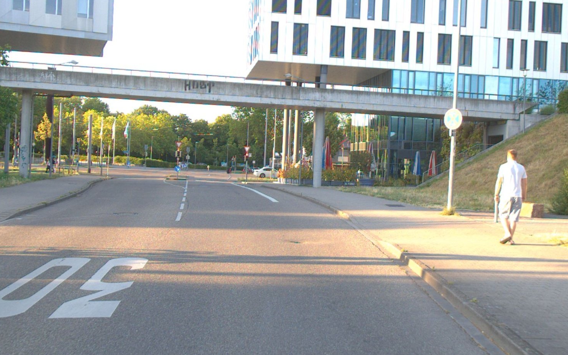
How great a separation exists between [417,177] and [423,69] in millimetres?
12913

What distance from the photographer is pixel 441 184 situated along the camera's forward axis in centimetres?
4001

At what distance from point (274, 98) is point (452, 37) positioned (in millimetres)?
22621

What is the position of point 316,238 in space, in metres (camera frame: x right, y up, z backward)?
(0.69, -1.24, -13.32)

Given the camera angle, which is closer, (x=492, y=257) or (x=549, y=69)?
(x=492, y=257)

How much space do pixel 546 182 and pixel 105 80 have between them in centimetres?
2819

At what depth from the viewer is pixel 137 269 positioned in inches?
347

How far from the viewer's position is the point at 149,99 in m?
44.4

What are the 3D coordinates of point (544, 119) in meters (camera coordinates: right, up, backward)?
(18.00, 3.86, -43.32)

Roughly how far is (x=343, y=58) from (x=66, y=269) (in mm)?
49498

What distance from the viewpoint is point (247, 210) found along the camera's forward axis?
20789 mm

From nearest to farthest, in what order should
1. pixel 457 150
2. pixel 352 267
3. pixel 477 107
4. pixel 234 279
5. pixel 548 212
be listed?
1. pixel 234 279
2. pixel 352 267
3. pixel 548 212
4. pixel 477 107
5. pixel 457 150

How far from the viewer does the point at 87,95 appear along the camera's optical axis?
144ft

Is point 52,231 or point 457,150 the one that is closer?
point 52,231

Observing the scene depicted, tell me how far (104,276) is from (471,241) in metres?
7.38

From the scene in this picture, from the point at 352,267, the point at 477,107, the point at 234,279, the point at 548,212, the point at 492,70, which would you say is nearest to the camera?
the point at 234,279

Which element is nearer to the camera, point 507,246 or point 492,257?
point 492,257

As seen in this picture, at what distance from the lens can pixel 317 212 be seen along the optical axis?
809 inches

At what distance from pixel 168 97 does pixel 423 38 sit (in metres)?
26.4

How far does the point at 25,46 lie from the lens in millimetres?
61449

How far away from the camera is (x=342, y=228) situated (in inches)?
611

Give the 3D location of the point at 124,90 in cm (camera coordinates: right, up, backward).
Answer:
(-1095, 570, -4211)

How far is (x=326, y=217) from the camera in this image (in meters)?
18.4
